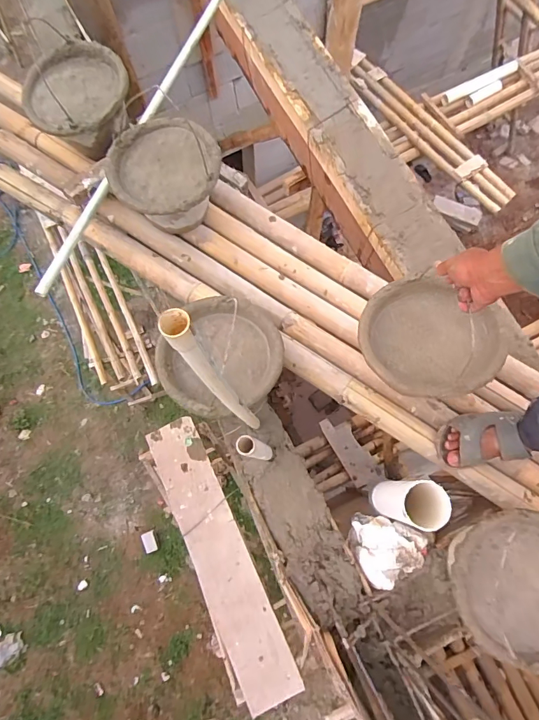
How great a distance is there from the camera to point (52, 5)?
1416 millimetres

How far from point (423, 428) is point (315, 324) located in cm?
33.6

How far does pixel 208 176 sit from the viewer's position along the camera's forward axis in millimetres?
922

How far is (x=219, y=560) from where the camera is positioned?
2.449 m

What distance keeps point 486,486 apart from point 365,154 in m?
0.920

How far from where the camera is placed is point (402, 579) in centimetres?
90.3

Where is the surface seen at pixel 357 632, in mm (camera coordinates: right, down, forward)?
(186, 574, 883)

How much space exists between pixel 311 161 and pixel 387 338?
83.3 cm

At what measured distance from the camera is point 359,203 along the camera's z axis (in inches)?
46.21

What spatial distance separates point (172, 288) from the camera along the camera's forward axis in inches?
40.65

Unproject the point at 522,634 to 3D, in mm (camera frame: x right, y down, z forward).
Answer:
(444, 480, 734)

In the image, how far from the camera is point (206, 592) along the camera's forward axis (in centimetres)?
240.0

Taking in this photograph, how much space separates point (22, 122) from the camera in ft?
4.053

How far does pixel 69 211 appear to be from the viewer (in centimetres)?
109.6

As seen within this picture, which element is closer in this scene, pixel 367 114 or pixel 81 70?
pixel 81 70

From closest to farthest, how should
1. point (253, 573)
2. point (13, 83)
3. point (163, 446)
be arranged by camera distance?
point (13, 83) < point (253, 573) < point (163, 446)

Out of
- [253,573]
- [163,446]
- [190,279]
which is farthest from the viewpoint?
[163,446]

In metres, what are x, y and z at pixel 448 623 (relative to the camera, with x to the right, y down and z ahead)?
(0.388, 0.570, 0.907)

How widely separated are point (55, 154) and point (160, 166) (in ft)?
1.379

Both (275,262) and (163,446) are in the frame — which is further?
(163,446)

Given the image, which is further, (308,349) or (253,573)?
(253,573)

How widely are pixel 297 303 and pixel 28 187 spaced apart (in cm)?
79.0

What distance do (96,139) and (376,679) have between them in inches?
58.82
